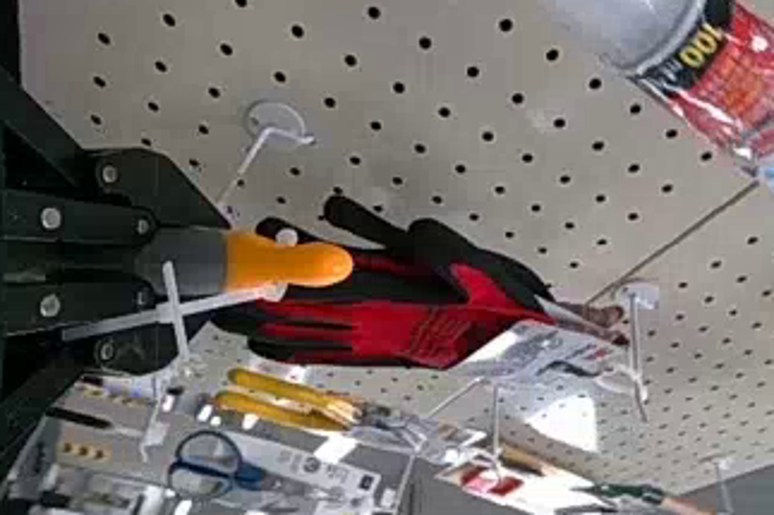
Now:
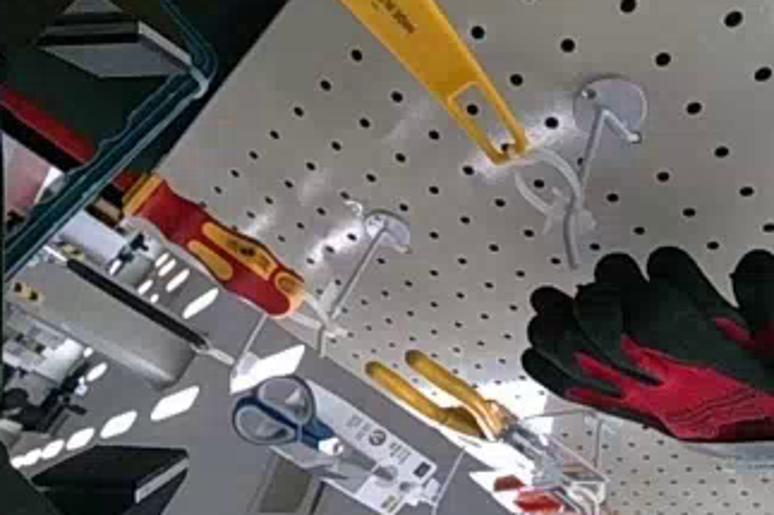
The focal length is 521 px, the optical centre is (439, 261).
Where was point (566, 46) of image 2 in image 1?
[214, 93]
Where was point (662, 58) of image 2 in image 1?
[279, 76]
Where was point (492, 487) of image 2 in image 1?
[460, 482]
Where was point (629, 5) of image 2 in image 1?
[227, 49]
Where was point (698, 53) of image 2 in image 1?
[298, 63]
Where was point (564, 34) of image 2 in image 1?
[206, 87]
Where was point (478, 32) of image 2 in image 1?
[158, 105]
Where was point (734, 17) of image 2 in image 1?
[302, 30]
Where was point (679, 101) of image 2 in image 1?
[317, 102]
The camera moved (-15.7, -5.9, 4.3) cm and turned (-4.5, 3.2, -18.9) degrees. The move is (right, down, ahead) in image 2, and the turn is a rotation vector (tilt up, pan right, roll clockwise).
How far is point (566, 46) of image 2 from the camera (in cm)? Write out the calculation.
Same point in image 1: (214, 93)
Lens distortion: small
Corrected for the turn = (214, 93) rotated by (4.5, -3.2, 18.9) degrees = (249, -31)
Disparity in x = 249 - 566 = -317 px
Pixels from centre = 249 - 439 = -190 px
Depth = (focal length × move right - pixels from centre × move ahead) / disparity = (521 × (-15.7) - (-190) × 4.3) / (-317) = (-8179.7 - (-817)) / (-317) = -7362.7 / (-317) = 23.2 cm
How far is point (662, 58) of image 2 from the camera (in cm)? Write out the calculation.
Same point in image 1: (279, 76)
Lens distortion: small
Corrected for the turn = (279, 76) rotated by (4.5, -3.2, 18.9) degrees = (320, -24)
Disparity in x = 320 - 662 = -342 px
Pixels from centre = 320 - 439 = -119 px
Depth = (focal length × move right - pixels from centre × move ahead) / disparity = (521 × (-15.7) - (-119) × 4.3) / (-342) = (-8179.7 - (-511.7)) / (-342) = -7668 / (-342) = 22.4 cm
